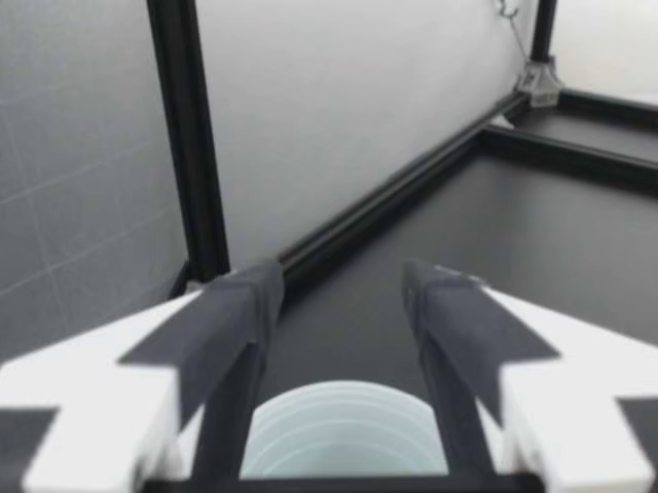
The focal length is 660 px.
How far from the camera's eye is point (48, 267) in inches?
14.94

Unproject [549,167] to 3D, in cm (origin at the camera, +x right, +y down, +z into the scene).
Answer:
(21.0, -7.9, 68.9)

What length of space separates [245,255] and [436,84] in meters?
0.29

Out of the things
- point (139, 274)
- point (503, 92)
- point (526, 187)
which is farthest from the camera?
point (503, 92)

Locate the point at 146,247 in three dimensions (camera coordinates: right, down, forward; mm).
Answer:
(-135, 2, 436)

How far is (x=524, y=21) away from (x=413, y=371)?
0.54 metres

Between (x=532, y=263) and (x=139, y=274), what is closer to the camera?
(x=139, y=274)

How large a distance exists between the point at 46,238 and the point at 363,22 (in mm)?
299

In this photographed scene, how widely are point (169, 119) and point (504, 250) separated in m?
0.30

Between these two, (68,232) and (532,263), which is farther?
(532,263)

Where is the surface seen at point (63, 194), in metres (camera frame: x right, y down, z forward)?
(-0.162, -0.028, 0.371)

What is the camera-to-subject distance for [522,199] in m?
0.63

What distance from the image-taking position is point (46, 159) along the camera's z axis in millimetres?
356

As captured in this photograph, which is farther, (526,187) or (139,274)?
(526,187)

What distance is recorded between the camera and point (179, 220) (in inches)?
17.84

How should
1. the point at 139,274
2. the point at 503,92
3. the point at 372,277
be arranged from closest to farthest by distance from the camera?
the point at 139,274, the point at 372,277, the point at 503,92

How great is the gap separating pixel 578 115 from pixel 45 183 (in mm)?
652

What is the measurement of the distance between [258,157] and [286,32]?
0.09m

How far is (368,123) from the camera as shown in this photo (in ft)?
1.92

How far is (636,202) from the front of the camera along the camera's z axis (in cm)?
62.0

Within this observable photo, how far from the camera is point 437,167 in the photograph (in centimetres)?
67.7

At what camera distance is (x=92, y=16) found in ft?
1.14

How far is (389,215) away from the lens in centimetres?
60.9
